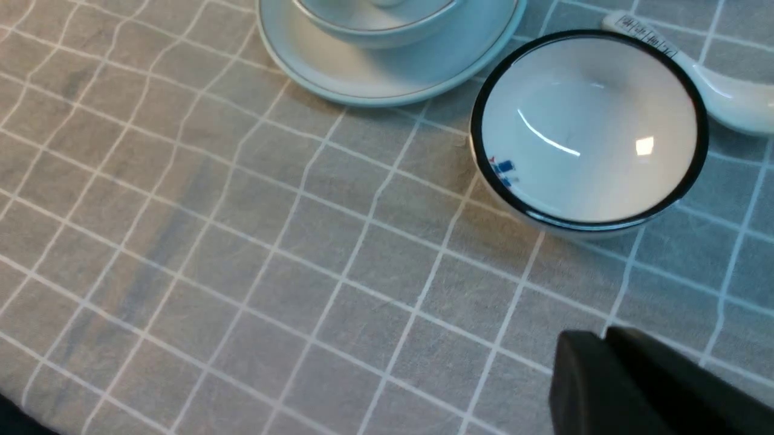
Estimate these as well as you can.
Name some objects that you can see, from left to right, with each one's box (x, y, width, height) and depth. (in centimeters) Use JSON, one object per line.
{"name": "white bowl with black rim", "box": [470, 30, 238, 207], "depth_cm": 30.6}
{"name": "white ceramic spoon", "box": [602, 11, 172, 124], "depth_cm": 31.1}

